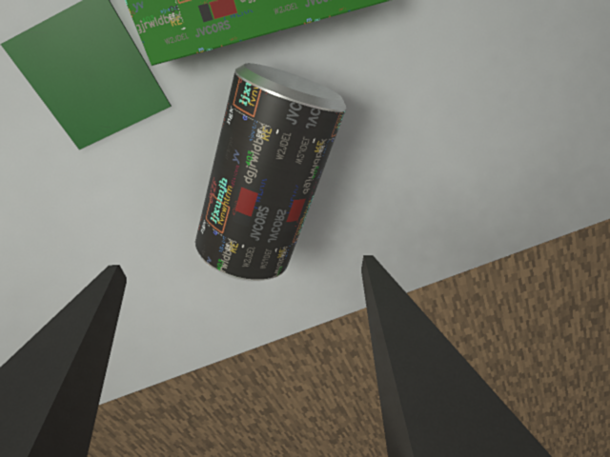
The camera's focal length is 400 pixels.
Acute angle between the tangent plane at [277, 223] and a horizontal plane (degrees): 22°
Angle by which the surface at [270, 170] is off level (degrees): 2°
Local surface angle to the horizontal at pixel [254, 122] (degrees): 29°
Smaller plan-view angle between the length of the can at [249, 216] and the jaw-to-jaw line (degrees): 71°
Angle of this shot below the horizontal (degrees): 61°
